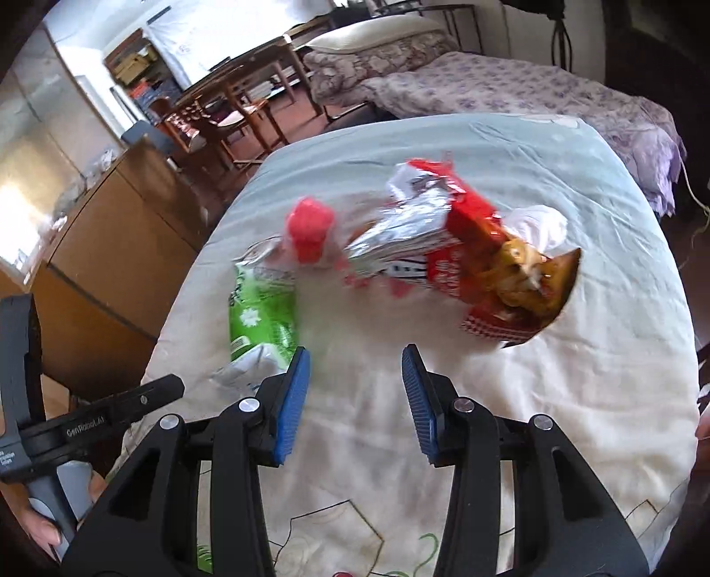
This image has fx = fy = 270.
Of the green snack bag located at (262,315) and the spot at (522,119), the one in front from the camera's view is the green snack bag located at (262,315).
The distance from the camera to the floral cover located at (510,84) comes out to 70 cm.
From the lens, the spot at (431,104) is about 69 cm away.
